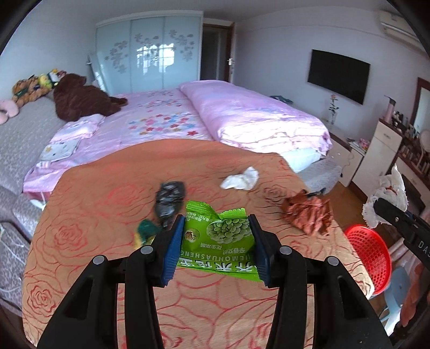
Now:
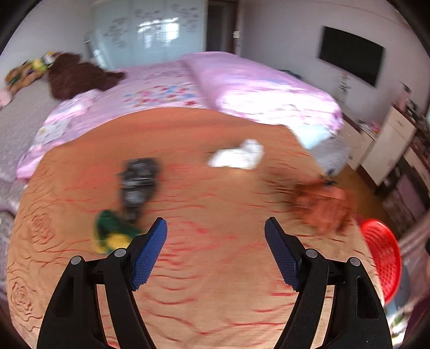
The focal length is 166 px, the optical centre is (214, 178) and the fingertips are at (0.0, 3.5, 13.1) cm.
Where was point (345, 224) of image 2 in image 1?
[327, 226]
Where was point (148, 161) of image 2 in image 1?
[177, 183]
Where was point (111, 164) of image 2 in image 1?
[135, 186]
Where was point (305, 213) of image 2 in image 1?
[293, 218]
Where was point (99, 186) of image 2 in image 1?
[130, 203]
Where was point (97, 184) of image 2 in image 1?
[127, 201]
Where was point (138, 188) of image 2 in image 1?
[172, 203]
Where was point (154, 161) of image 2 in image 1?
[183, 184]
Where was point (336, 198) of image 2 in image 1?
[316, 205]
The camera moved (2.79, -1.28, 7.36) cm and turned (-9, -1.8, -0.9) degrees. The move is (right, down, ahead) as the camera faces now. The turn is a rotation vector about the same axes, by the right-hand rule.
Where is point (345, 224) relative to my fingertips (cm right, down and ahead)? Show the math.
In image 1: (327, 226)
Lens distortion: large, but it mostly cancels out here
Corrected for the turn = (327, 226) rotated by (9, 1.8, 0.9) degrees = (330, 201)
Shift in y = 201 - 224 = -23 px
Pixels from centre = 201 - 178 = 23 px
Depth = (focal length × move down - pixels from centre × move ahead) / shift = (166 × (-1.28) - 23 × 7.36) / (-23) = (-212.48 - 169.28) / (-23) = -381.76 / (-23) = 16.6 cm
Right of the camera ≈ 17.7 cm
Down from the camera ≈ 6.2 cm
Offset = (right, down, depth) - fingertips = (17.7, 6.2, 16.6) - (0.0, 3.5, 13.1) = (17.7, 2.7, 3.5) cm
If I closed now, would that point be between the fingertips? no
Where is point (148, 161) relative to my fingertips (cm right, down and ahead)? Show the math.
In image 1: (177, 183)
Lens distortion: too large to triangulate
Estimated depth ≈ 17.3 cm
Right of the camera ≈ -7.3 cm
Down from the camera ≈ -2.0 cm
Offset = (right, down, depth) - fingertips = (-7.3, -2.0, 17.3) - (0.0, 3.5, 13.1) = (-7.3, -5.5, 4.2) cm
If I closed now, would that point be between the fingertips? no
